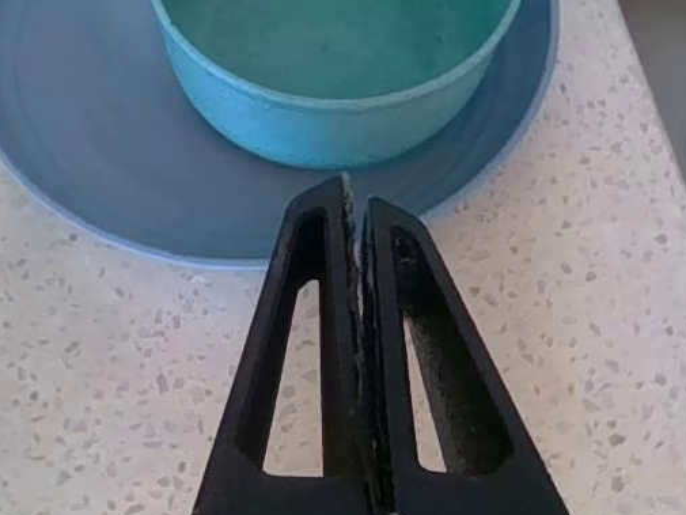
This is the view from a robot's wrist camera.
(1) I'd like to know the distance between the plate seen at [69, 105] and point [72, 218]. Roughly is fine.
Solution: 5cm
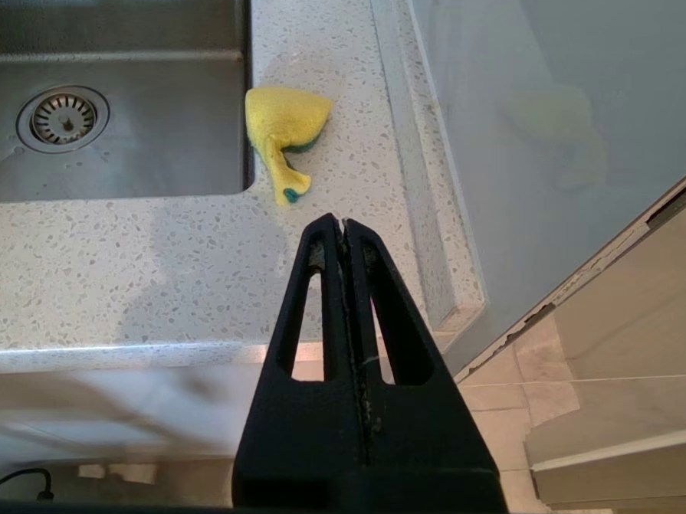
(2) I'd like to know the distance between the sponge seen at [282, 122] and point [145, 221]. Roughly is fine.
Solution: 11cm
